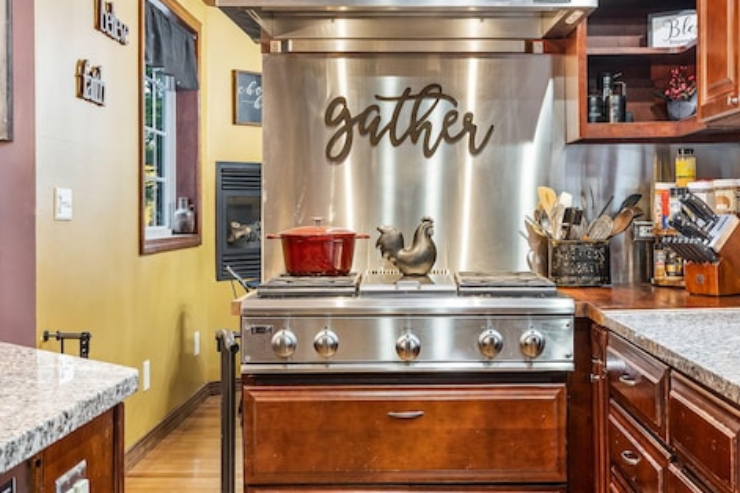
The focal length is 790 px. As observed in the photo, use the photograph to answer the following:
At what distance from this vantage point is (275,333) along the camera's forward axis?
2.18 m

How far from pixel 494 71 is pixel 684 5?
68 centimetres

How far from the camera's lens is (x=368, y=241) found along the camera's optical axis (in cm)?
282

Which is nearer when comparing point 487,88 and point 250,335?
point 250,335

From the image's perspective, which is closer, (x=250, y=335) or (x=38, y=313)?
(x=250, y=335)

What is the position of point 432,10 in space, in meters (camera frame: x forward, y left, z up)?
(2.48, -0.20, 0.75)

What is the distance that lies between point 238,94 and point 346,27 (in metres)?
2.10

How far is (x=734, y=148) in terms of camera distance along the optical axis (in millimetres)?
2708

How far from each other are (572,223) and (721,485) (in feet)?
4.73

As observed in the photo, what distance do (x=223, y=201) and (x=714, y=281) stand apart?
3.10m

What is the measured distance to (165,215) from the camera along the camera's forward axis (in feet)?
14.4

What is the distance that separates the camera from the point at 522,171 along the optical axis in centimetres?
282

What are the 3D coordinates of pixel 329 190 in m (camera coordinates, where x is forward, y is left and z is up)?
(2.84, 0.15, 0.20)

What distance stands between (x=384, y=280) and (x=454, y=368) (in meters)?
0.55

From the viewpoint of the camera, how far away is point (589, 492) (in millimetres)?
2175

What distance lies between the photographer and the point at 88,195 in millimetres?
3083

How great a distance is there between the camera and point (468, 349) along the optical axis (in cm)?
217

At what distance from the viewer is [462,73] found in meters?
2.83

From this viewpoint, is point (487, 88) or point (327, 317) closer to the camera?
point (327, 317)

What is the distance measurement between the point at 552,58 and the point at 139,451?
7.92 ft

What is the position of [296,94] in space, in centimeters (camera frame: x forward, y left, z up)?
(284, 26, 54)
